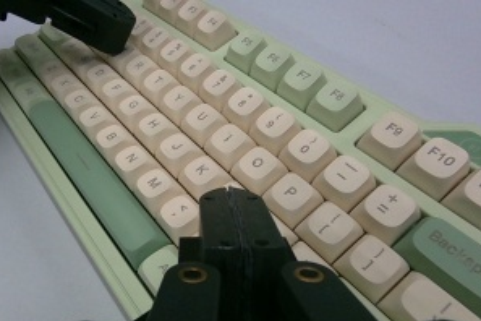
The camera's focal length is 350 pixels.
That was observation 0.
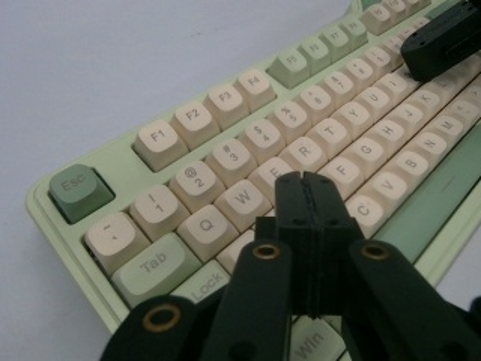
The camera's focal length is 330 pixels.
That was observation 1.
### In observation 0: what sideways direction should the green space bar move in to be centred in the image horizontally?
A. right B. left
A

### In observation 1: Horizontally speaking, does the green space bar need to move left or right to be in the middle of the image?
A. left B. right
A

